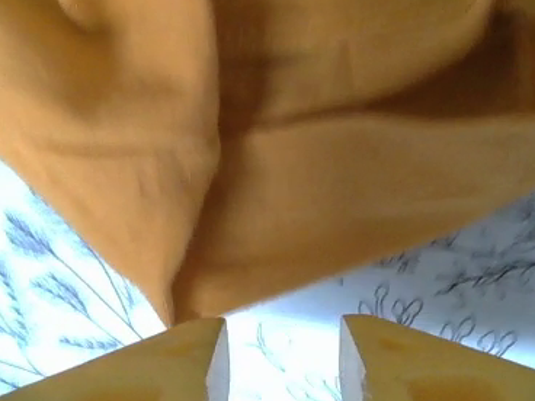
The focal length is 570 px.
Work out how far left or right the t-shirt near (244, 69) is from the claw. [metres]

0.008 m to the left.

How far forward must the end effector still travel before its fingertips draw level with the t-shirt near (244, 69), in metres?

0.042 m.

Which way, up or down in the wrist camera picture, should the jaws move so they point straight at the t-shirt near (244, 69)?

Up.

